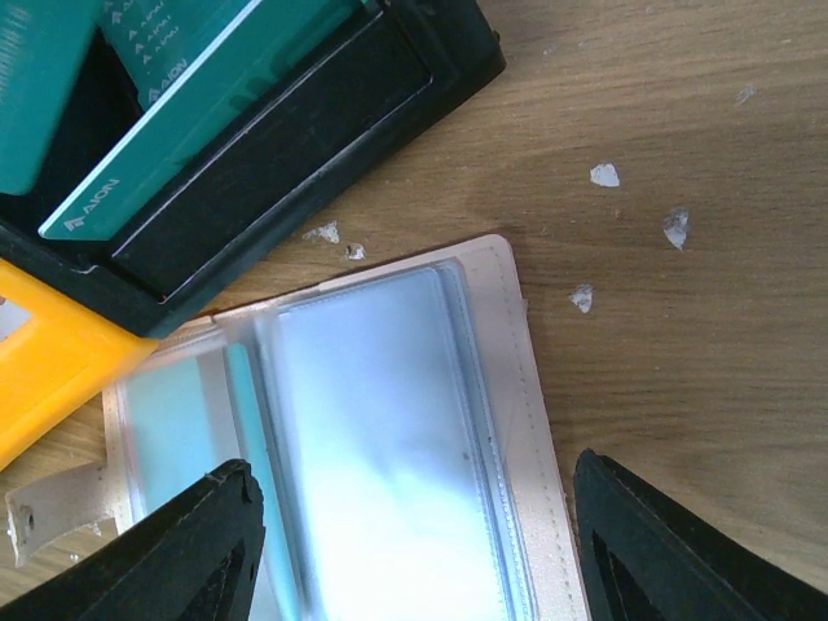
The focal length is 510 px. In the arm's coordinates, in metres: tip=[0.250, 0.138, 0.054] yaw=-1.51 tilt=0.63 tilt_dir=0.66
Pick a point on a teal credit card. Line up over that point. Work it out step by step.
Teal credit card: pixel (194, 89)
Where the gripper would land: (481, 441)
Error right in the image ≈ -0.042 m
Error up in the image ≈ 0.079 m
Image right, in the arm's axes = (cos(yaw), sin(yaw)) = (cos(-1.51), sin(-1.51)) = (0.061, -0.998)
Image up, in the arm's axes = (-sin(yaw), cos(yaw)) = (0.998, 0.061)
Move = error right * image right + error up * image up = -0.042 * (0.061, -0.998) + 0.079 * (0.998, 0.061) = (0.076, 0.047) m
Target = tip + move = (0.250, 0.138) + (0.076, 0.047) = (0.326, 0.185) m
Length of the move = sqrt(0.076^2 + 0.047^2) = 0.089 m
Already lined up (within 0.02 m)? 0.089 >= 0.02, so no
